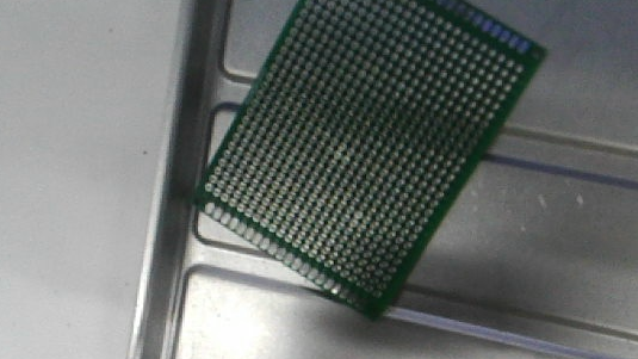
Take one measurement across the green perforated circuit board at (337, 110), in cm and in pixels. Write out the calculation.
Actual size ≈ 6.0 cm
Endpoints: (264, 65), (461, 187)
Apparent size = √((461 − 264)² + (187 − 65)²) = 232 px
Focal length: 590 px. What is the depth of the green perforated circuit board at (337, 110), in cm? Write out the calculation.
Depth = focal length × actual size ÷ apparent size = 590 × 6.0 ÷ 232 = 15.3 cm
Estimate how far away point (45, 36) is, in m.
0.165
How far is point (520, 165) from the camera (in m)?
0.150
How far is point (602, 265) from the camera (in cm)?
15.0
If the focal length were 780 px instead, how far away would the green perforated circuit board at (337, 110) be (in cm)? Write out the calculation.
Depth = focal length × actual size ÷ apparent size = 780 × 6.0 ÷ 232 = 20.2 cm
